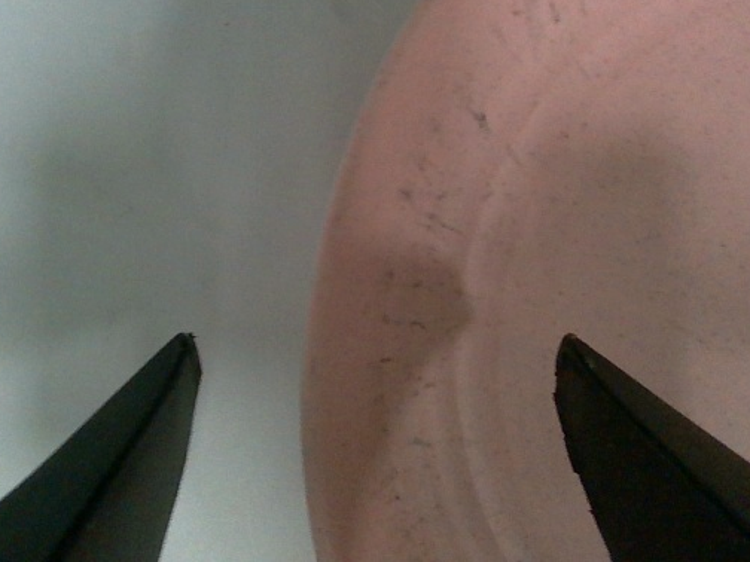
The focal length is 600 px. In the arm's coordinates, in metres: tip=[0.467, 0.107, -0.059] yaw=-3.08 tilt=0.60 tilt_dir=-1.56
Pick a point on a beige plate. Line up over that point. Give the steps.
Beige plate: at (567, 161)
Going straight down, the gripper lands at: (357, 333)
Offset right in the picture ≈ 0.041 m
Offset up in the picture ≈ 0.034 m
Picture right, in the arm's axes = (cos(yaw), sin(yaw)) = (cos(-3.08), sin(-3.08)) = (-0.998, -0.062)
Picture up, in the arm's axes = (-sin(yaw), cos(yaw)) = (0.062, -0.998)
Move = offset right × picture right + offset up × picture up = 0.041 × (-0.998, -0.062) + 0.034 × (0.062, -0.998) = (-0.039, -0.036) m
New position = tip + move = (0.467, 0.107) + (-0.039, -0.036) = (0.428, 0.071) m
Length of the move = √((-0.039)² + (-0.036)²) = 0.053 m
Lined up before the move (within 0.02 m)? 0.053 ≥ 0.02, so no
